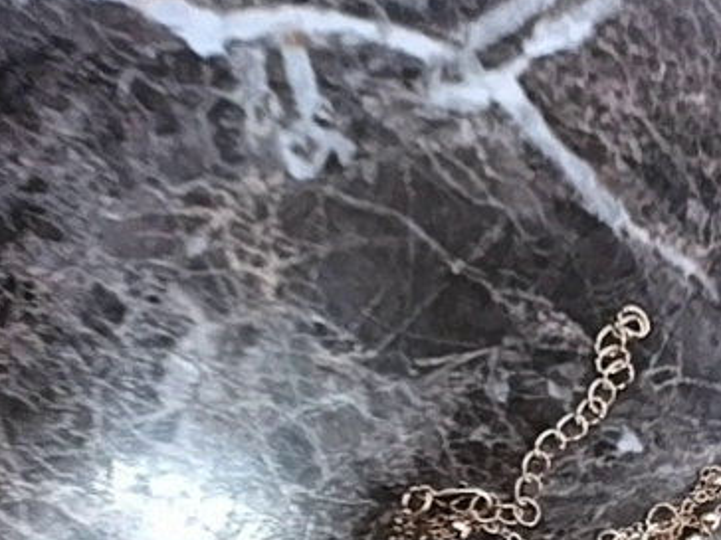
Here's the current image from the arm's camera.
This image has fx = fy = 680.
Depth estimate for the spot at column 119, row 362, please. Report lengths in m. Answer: 0.108
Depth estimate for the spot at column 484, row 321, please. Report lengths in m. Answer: 0.099
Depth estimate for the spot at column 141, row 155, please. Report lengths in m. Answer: 0.105
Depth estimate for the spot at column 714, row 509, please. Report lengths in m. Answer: 0.095
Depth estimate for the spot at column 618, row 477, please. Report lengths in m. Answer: 0.097
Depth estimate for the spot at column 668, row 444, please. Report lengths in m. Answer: 0.096
